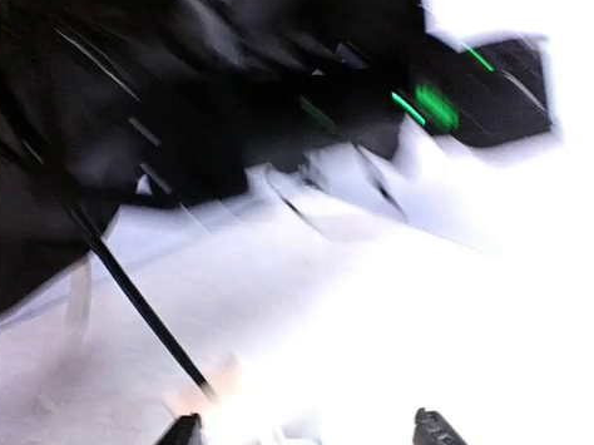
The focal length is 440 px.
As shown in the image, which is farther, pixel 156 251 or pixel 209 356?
pixel 156 251

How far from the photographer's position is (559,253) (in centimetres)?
66.2

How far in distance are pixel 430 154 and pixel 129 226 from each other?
52.4 cm

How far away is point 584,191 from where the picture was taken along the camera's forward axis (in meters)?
0.601

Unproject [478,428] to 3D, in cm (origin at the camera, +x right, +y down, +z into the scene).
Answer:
(18.3, 20.9, 39.1)

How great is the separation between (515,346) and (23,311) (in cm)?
65.3

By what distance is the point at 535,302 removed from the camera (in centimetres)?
56.6

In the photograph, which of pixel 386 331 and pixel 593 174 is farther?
pixel 593 174

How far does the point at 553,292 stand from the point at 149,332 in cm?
57.3

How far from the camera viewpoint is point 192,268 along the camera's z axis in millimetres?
637

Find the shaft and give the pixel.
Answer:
(139, 303)

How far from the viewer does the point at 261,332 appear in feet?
1.713

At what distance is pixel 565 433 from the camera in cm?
37.0

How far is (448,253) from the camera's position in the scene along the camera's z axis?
684mm

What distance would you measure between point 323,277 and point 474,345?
23.1 cm

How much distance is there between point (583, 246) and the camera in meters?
0.630

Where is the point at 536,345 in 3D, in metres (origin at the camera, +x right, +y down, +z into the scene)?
(0.305, 0.158, 0.493)

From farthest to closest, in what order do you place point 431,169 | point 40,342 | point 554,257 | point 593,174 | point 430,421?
point 431,169
point 554,257
point 593,174
point 40,342
point 430,421
